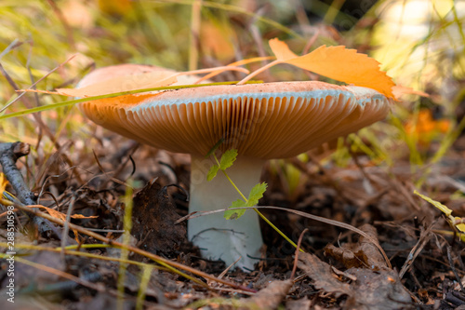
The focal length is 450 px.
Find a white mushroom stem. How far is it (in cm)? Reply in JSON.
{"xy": [216, 224], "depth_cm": 15.9}
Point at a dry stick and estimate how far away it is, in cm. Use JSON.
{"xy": [130, 248], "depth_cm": 11.2}
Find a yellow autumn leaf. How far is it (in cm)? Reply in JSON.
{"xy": [338, 65], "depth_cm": 13.1}
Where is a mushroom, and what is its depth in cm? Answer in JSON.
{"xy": [239, 129], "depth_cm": 14.0}
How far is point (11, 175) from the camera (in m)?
0.133
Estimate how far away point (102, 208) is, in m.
0.149
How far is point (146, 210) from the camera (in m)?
0.139
